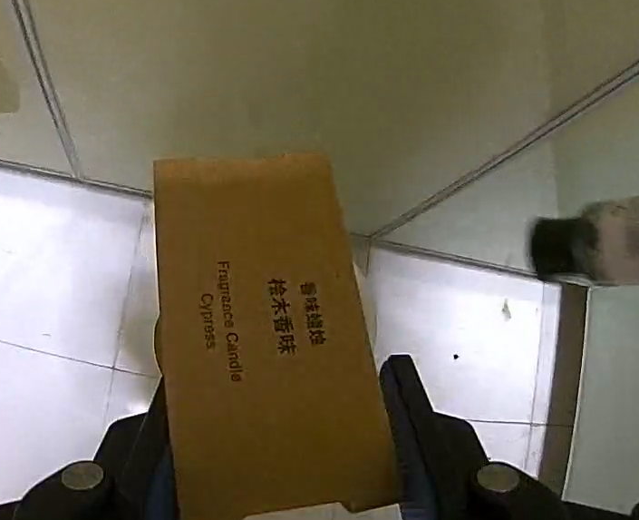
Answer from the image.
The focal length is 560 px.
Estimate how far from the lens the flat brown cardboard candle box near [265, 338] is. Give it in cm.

10.4 centimetres

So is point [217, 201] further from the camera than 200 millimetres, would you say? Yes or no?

No

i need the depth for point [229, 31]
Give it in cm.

32.5 centimetres

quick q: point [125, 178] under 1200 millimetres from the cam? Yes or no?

Yes

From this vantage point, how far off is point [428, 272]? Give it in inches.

28.4 inches

